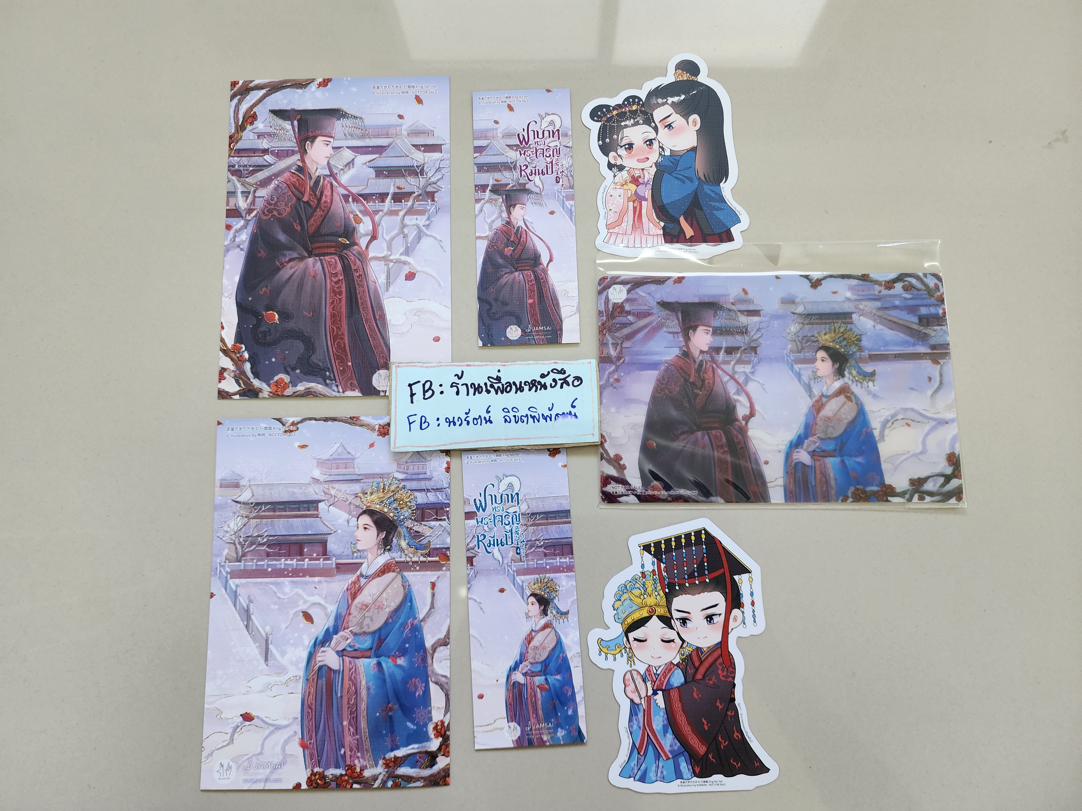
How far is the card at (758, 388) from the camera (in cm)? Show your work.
Endpoints: (601, 388), (954, 388)
Real span ≈ 15.6 cm
Apparent span = 954 - 601 = 353 px
Focal length ≈ 720 px
Depth = focal length * real span / apparent span = 720 * 15.6 / 353 = 31.8 cm
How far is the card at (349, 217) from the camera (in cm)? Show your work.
Endpoints: (334, 78), (334, 396)
Real span ≈ 14.6 cm
Apparent span = 396 - 78 = 318 px
Depth = focal length * real span / apparent span = 720 * 14.6 / 318 = 33.1 cm
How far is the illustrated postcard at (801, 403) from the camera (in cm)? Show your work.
Endpoints: (599, 387), (953, 387)
Real span ≈ 15.6 cm
Apparent span = 953 - 599 = 354 px
Depth = focal length * real span / apparent span = 720 * 15.6 / 354 = 31.7 cm
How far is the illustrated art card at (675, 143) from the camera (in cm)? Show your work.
Endpoints: (679, 53), (679, 256)
Real span ≈ 9.4 cm
Apparent span = 256 - 53 = 203 px
Depth = focal length * real span / apparent span = 720 * 9.4 / 203 = 33.3 cm
